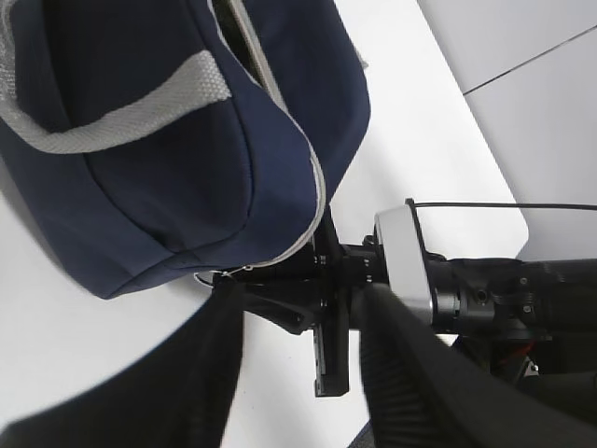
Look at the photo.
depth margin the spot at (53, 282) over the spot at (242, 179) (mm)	125
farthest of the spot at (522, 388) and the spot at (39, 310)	spot at (522, 388)
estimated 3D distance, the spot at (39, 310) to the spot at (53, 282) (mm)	20
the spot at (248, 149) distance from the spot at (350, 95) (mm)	97
